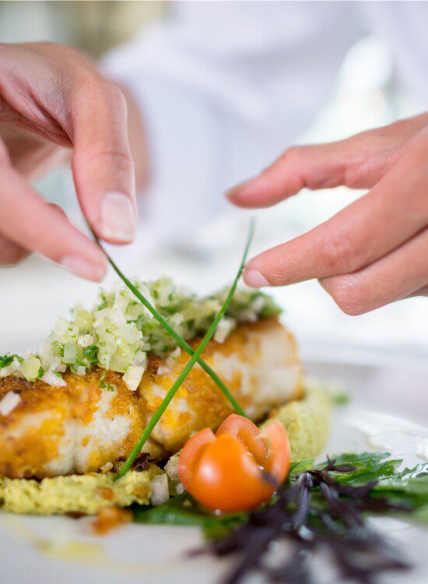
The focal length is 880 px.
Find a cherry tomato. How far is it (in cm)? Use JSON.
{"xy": [235, 464], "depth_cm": 24.2}
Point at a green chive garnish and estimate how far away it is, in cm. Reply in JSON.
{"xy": [187, 367], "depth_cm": 26.5}
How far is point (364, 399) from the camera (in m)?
0.357
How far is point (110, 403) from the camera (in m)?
0.275
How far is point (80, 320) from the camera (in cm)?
28.3
